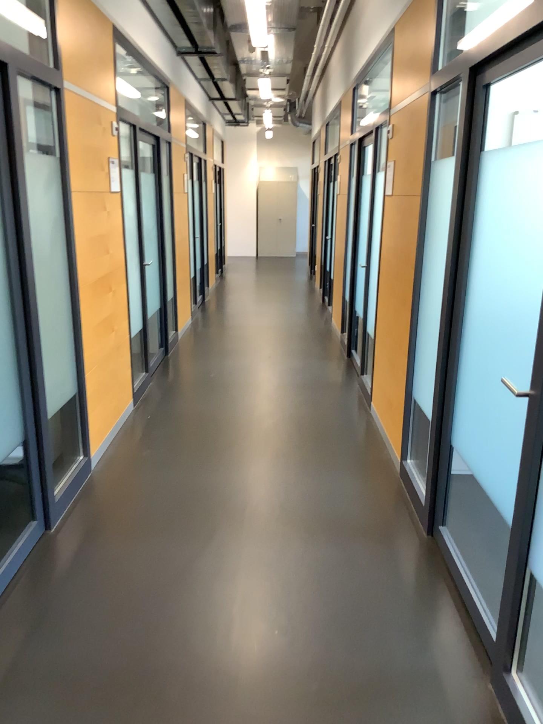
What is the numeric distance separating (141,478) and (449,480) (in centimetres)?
173

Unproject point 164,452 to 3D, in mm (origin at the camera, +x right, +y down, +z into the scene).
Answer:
(-670, 620, 3785)

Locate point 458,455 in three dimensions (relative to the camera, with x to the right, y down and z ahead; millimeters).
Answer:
(822, 443, 2629)

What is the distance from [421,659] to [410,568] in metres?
0.54

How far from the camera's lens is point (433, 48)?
291 cm

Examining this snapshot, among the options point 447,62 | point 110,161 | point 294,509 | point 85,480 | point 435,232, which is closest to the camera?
point 447,62

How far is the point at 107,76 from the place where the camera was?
3.76 metres

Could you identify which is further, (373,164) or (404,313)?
(373,164)

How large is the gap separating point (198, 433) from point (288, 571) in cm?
166

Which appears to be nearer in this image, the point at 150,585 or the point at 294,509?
the point at 150,585

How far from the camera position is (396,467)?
356 cm

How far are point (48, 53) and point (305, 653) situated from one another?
2894 millimetres

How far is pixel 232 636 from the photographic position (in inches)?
86.9

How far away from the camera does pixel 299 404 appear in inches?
183

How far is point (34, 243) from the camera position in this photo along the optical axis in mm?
2744

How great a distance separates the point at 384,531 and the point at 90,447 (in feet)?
6.06

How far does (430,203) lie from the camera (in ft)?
9.94

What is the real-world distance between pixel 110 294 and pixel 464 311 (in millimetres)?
2374

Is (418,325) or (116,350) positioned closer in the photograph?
(418,325)

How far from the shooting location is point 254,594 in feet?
8.02

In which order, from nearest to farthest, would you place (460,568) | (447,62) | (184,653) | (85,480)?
1. (184,653)
2. (460,568)
3. (447,62)
4. (85,480)

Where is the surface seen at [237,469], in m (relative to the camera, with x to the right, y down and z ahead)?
(-0.19, 0.68, 3.55)

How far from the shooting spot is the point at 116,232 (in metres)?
4.00
